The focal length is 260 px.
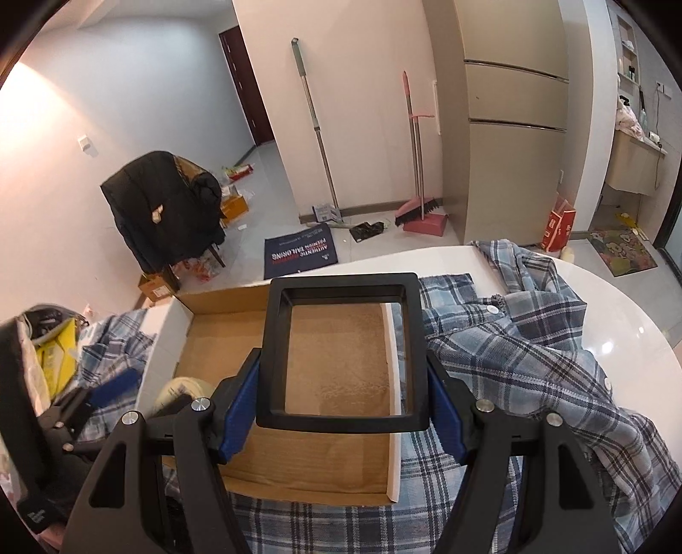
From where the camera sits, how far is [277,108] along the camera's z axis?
1.170 m

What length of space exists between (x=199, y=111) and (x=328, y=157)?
7.199 ft

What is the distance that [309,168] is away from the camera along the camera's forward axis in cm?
144.9

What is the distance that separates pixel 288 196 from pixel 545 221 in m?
1.892

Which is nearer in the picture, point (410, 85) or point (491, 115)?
point (491, 115)

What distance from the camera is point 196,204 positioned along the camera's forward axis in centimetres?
114.6

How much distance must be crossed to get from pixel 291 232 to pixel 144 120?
5.853 ft

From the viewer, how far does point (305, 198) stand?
1.617 metres

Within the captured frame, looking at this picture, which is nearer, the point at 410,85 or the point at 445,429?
the point at 445,429

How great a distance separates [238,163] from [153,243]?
252.3 cm

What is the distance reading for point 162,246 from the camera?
46.76 inches

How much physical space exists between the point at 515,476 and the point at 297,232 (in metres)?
1.697

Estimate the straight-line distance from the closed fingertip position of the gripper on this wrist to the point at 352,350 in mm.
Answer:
102

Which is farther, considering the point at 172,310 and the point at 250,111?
the point at 250,111

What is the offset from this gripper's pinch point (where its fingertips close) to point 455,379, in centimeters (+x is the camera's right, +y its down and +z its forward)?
(4.2, -0.2, -4.4)

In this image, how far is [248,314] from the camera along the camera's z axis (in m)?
0.276

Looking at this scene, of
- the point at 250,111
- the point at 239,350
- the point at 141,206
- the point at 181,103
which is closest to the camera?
the point at 239,350

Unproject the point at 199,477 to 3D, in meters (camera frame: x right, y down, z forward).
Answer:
(-0.034, 0.047, 0.044)

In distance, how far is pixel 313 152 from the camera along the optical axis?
1.363 m

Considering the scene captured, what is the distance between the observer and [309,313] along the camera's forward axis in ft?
0.858

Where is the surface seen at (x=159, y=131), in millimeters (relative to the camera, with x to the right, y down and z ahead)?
(-1668, -1411, 1677)

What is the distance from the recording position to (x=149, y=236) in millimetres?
1130

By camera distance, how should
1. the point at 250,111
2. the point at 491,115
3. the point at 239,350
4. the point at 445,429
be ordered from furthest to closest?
1. the point at 250,111
2. the point at 491,115
3. the point at 239,350
4. the point at 445,429

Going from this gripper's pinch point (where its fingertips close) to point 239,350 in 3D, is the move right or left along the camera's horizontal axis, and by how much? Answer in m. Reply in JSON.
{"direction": "left", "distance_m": 0.104}

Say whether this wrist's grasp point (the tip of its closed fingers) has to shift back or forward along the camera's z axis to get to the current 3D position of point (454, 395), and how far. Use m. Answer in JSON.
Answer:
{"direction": "back", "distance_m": 0.052}

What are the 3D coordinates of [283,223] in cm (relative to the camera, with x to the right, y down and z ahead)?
(-40.0, -43.4, 180.0)

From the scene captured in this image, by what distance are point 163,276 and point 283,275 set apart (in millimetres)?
843
